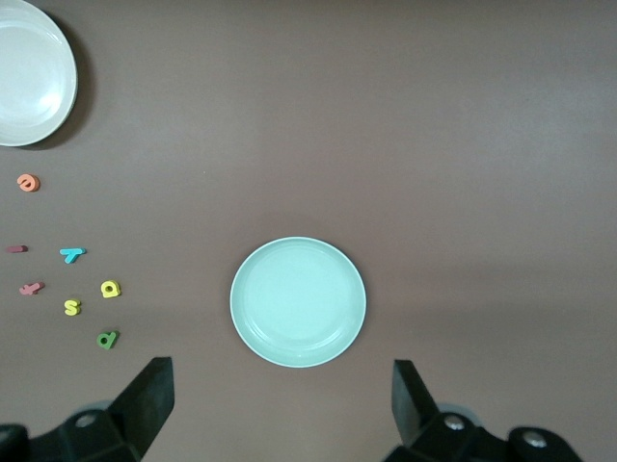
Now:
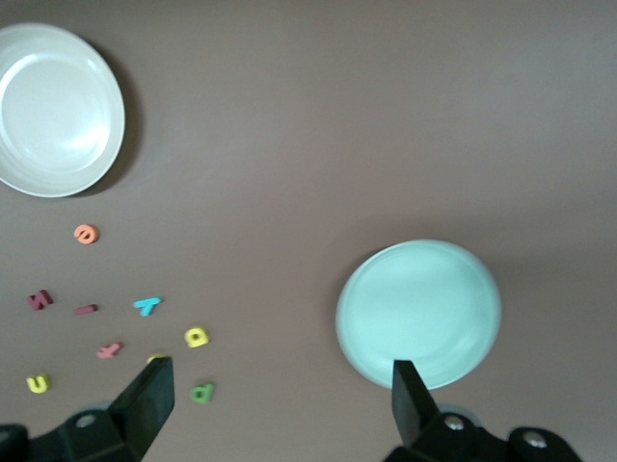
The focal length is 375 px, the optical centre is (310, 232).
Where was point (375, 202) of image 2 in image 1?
[279, 199]
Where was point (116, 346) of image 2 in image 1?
[38, 285]
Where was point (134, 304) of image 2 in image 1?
[60, 251]
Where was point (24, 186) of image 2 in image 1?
out of view
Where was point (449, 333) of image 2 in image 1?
[326, 323]
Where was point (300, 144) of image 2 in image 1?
[224, 139]
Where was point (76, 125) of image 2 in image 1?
[35, 87]
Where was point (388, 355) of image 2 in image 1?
[273, 334]
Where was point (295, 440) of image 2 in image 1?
[182, 395]
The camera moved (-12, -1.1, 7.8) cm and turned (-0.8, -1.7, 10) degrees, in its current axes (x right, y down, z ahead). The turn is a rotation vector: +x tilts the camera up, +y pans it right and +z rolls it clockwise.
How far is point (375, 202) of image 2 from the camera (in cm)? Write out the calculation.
Match in image 1: (279, 199)
Lens distortion: small
Corrected for the turn = (279, 199) rotated by (0.8, 1.7, -10) degrees = (284, 199)
Parallax in x = 284 - 375 = -91 px
Pixels from centre = 284 - 310 = -26 px
Depth = (focal length × move right - pixels from centre × move ahead) / parallax = (375 × (-12) - (-26) × 7.8) / (-91) = (-4500 - (-202.8)) / (-91) = -4297.2 / (-91) = 47.2 cm
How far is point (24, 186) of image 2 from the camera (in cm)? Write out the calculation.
Match in image 1: out of view, so can't triangulate
Estimated depth ≈ 47.0 cm
